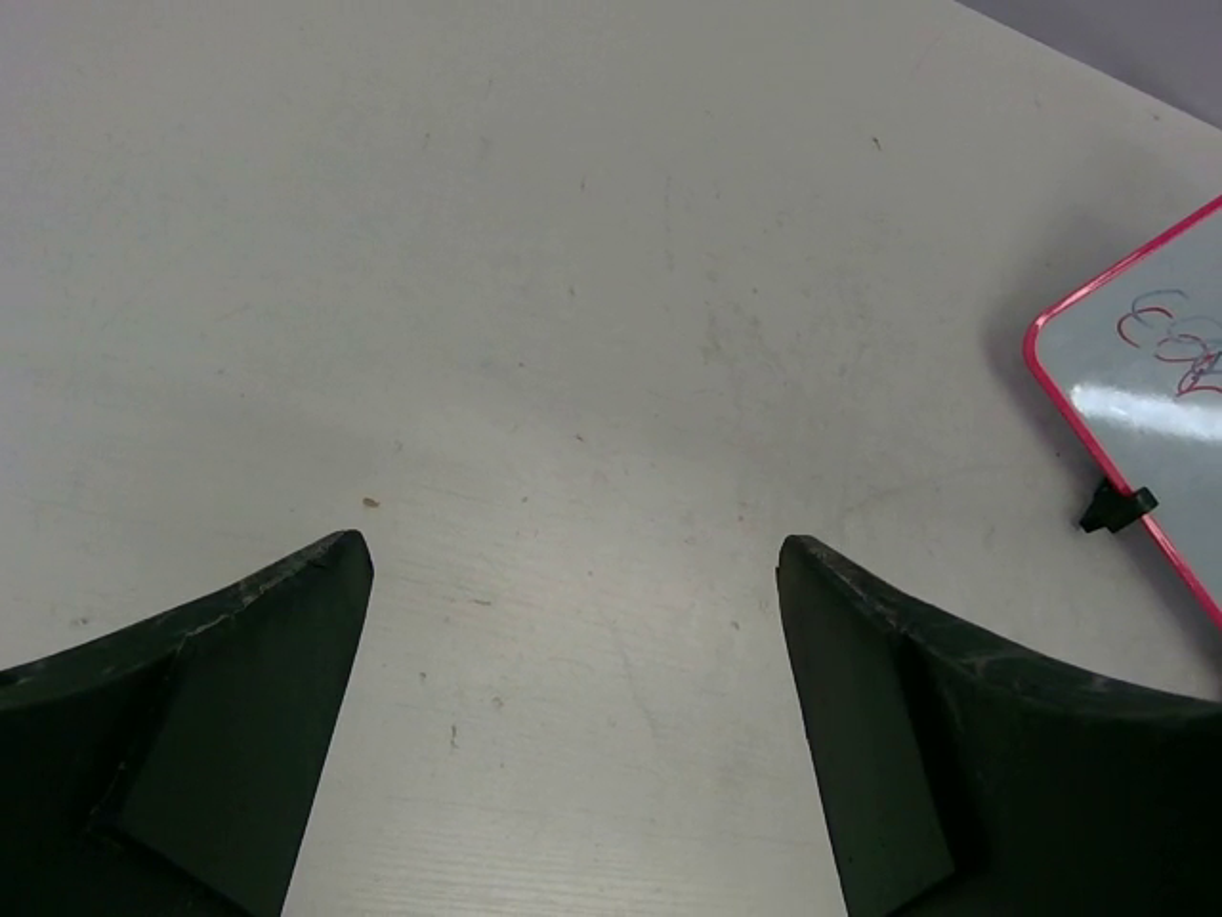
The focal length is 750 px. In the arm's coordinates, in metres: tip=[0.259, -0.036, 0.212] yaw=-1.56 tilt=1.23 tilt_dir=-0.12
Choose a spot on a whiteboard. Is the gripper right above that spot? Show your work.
Whiteboard: at (1127, 354)
Spot straight below the gripper: (436, 640)
Offset right in the image ≈ 0.384 m
Offset up in the image ≈ 0.173 m
Image right, in the arm's axes = (cos(yaw), sin(yaw)) = (cos(-1.56), sin(-1.56)) = (0.011, -1.000)
Image up, in the arm's axes = (-sin(yaw), cos(yaw)) = (1.000, 0.011)
Move = offset right * image right + offset up * image up = 0.384 * (0.011, -1.000) + 0.173 * (1.000, 0.011) = (0.177, -0.382) m
Goal = tip + move = (0.259, -0.036) + (0.177, -0.382) = (0.436, -0.418) m
Distance to move = sqrt(0.177^2 + (-0.382)^2) = 0.421 m
Lined up (within 0.02 m)? 0.421 >= 0.02, so no
